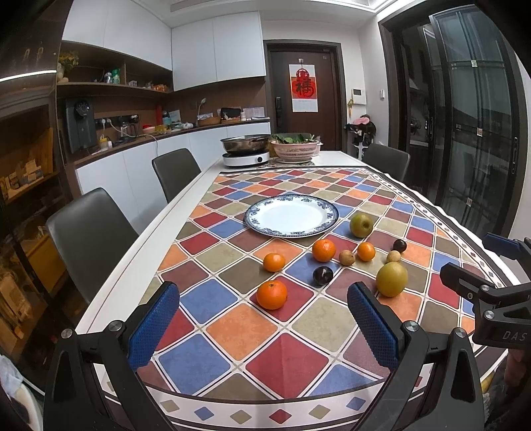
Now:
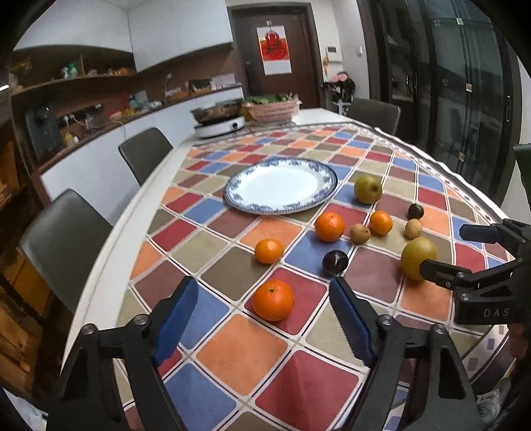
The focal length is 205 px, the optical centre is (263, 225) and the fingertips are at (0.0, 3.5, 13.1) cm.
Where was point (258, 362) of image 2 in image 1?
[252, 338]
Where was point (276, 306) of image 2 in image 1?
[273, 297]
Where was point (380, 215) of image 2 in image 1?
[366, 245]
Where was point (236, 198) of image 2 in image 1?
[254, 222]
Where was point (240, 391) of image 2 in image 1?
[235, 357]
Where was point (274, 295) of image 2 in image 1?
[273, 289]
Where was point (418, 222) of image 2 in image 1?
[398, 253]
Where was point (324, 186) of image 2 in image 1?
[326, 221]
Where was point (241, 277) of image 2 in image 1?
[250, 279]
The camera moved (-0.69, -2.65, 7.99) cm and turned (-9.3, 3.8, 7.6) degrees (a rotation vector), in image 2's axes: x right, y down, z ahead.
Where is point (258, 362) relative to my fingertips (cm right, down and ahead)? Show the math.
In image 1: (252, 338)
Lens distortion: too large to triangulate
Depth ≈ 15.7 cm
Right of the camera ≈ -0.5 cm
Down from the camera ≈ 12.6 cm
Offset = (right, down, depth) - fingertips = (-0.5, 12.6, 15.7) - (0.0, 3.5, 13.1) = (-0.5, 9.1, 2.6) cm
Between the fingers? no
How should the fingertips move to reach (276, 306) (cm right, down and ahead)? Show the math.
In image 1: (273, 297)
Lens distortion: small
With the camera's turn undone = (273, 297) rotated by (9.3, -3.8, -7.6) degrees = (266, 260)
Disparity in y = 260 - 306 = -46 px
Pixels from centre = 260 - 225 = 35 px
Depth = (focal length · move down - pixels from centre · move ahead) / disparity = (205 · (-2.65) - 35 · 7.99) / (-46) = (-543.25 - 279.65) / (-46) = -822.9 / (-46) = 17.9 cm
Right of the camera ≈ 1.2 cm
Down from the camera ≈ 7.5 cm
Offset = (right, down, depth) - fingertips = (1.2, 7.5, 17.9) - (0.0, 3.5, 13.1) = (1.2, 4.0, 4.8) cm
Between the fingers? no
